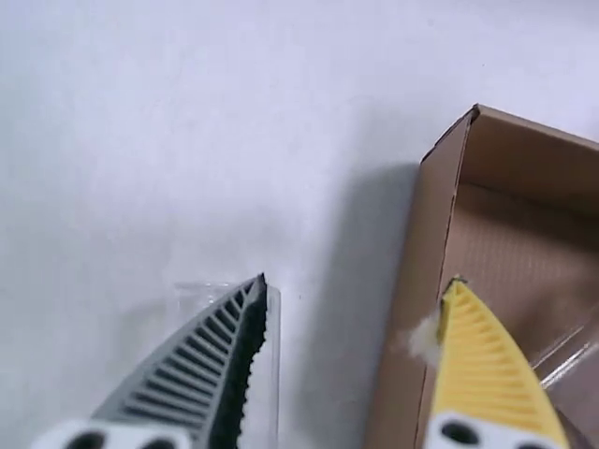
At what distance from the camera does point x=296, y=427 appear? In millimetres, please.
Looking through the camera, point x=296, y=427 is about 166 millimetres away.

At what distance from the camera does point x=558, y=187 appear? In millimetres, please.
Looking through the camera, point x=558, y=187 is about 201 millimetres away.

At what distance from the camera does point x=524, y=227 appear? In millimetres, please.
Looking through the camera, point x=524, y=227 is about 211 millimetres away.

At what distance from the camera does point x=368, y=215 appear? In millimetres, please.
Looking through the camera, point x=368, y=215 is about 202 millimetres away.

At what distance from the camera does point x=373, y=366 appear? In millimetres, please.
Looking through the camera, point x=373, y=366 is about 179 millimetres away.

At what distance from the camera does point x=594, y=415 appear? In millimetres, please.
Looking through the camera, point x=594, y=415 is about 186 millimetres away.

